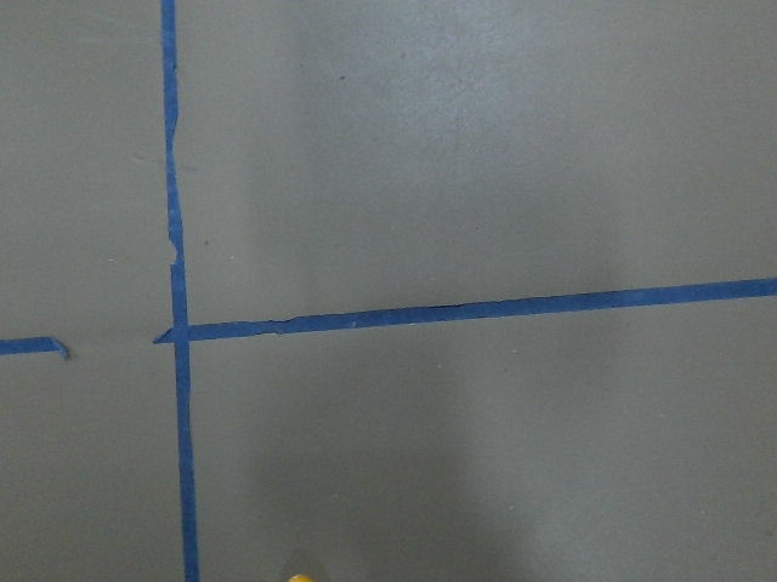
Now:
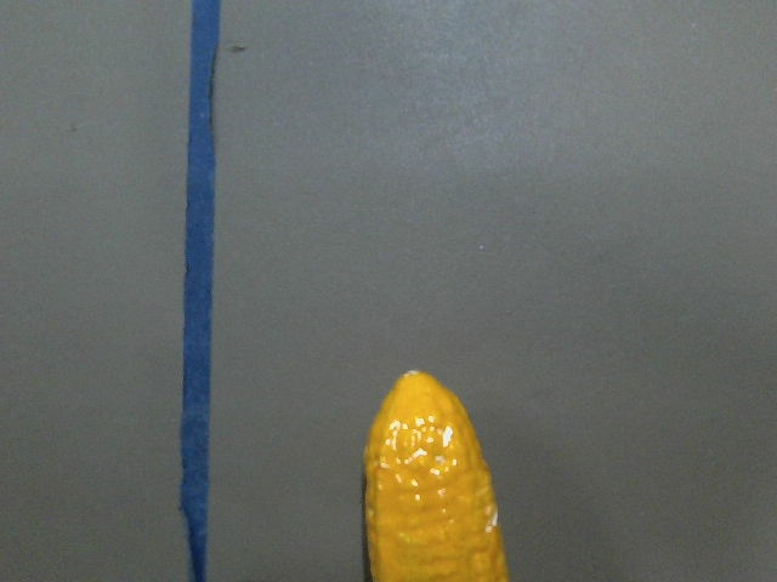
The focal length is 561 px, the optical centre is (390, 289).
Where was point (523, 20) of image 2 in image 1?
[350, 365]
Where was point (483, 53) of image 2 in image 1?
[329, 385]
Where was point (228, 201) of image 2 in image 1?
[200, 474]
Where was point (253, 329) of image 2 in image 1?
[218, 544]
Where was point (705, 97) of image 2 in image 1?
[451, 403]
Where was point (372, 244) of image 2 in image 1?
[277, 494]
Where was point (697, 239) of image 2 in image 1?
[453, 483]
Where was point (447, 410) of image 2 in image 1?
out of view
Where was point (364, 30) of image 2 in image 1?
[265, 376]
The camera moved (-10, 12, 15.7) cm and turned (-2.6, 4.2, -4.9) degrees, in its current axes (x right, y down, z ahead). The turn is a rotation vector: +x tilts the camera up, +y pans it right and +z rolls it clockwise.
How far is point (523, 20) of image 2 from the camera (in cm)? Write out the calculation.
In image 1: (350, 365)
Lens distortion: small
Corrected for the turn = (350, 365) rotated by (2.6, -4.2, 4.9) degrees = (303, 334)
Shift in y = 334 - 20 = 314 px
Pixels from centre = 334 - 289 = 45 px
Depth = (focal length * move down - pixels from centre * move ahead) / shift = (561 * 12 - 45 * 15.7) / 314 = (6732 - 706.5) / 314 = 6025.5 / 314 = 19.2 cm
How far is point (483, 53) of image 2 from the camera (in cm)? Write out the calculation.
In image 1: (329, 385)
Lens distortion: small
Corrected for the turn = (329, 385) rotated by (2.6, -4.2, 4.9) degrees = (281, 353)
Shift in y = 353 - 53 = 300 px
Pixels from centre = 353 - 289 = 64 px
Depth = (focal length * move down - pixels from centre * move ahead) / shift = (561 * 12 - 64 * 15.7) / 300 = (6732 - 1004.8) / 300 = 5727.2 / 300 = 19.1 cm
